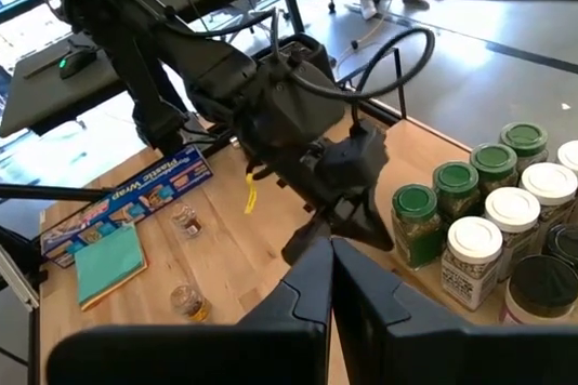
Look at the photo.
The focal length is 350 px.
Tell me if the green-lidded jar located at x=417, y=223 would slide into a 7.7 centimetres opening without touching the sides. True or false?
True

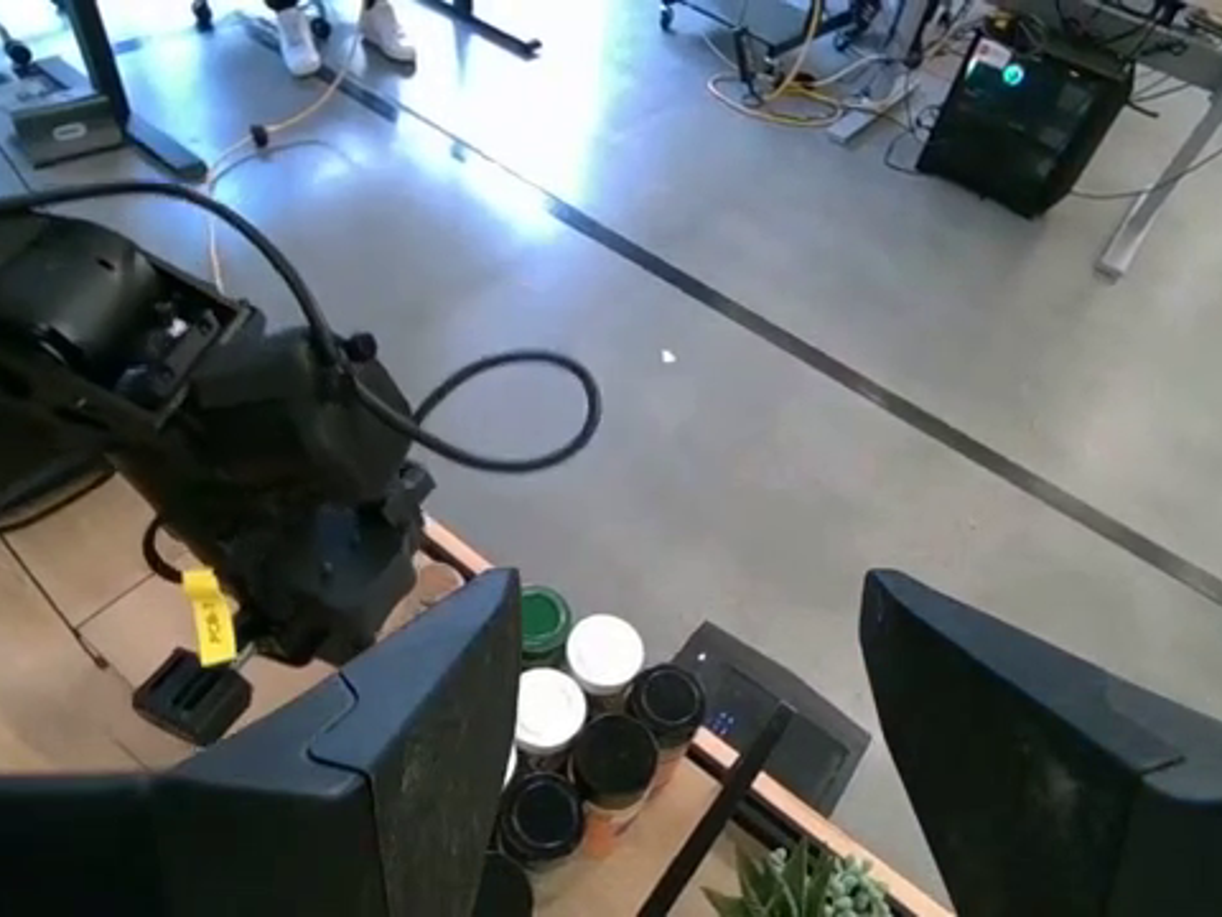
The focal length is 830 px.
Tell me if the small jar located at x=607, y=645 would slide into a 7.4 centimetres opening without touching the sides. True or false?
True

